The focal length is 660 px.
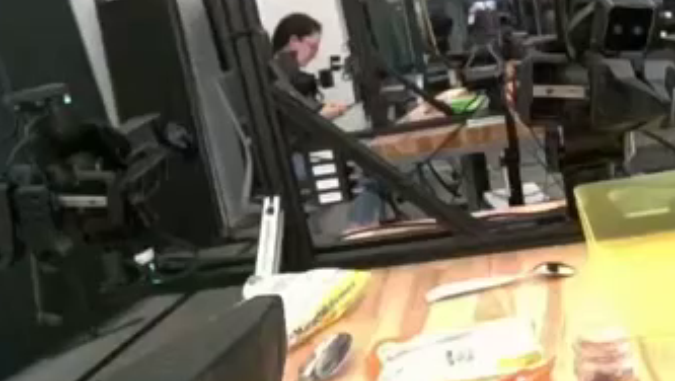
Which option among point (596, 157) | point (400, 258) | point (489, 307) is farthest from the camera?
point (400, 258)

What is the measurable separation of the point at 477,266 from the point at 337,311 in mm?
170

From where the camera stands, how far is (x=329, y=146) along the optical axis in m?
0.837

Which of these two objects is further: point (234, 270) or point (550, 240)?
point (234, 270)

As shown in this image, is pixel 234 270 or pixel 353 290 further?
pixel 234 270

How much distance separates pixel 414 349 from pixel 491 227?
0.296 m

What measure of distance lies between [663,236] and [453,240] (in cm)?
24.3

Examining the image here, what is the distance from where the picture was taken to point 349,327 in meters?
0.653

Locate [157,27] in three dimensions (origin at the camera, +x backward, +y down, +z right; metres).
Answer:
(-3.704, -0.856, -0.924)

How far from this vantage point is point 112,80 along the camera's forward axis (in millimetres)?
3803

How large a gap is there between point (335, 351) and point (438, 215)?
10.23 inches

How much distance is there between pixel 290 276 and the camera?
0.730 meters

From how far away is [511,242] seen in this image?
75.0cm

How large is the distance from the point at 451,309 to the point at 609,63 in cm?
27.4

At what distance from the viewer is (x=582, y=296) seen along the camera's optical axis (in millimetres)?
585

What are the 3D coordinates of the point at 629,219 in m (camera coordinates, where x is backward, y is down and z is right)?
(-0.672, 0.031, 0.316)

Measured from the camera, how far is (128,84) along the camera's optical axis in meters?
3.779

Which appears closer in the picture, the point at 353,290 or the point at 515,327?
the point at 515,327

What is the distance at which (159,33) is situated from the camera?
3700 mm

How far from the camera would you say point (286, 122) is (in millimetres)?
835

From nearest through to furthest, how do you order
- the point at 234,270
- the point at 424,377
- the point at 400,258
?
the point at 424,377
the point at 400,258
the point at 234,270

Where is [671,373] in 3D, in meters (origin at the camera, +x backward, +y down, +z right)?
(-0.428, 0.130, 0.236)

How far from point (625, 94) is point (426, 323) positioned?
27.6 centimetres
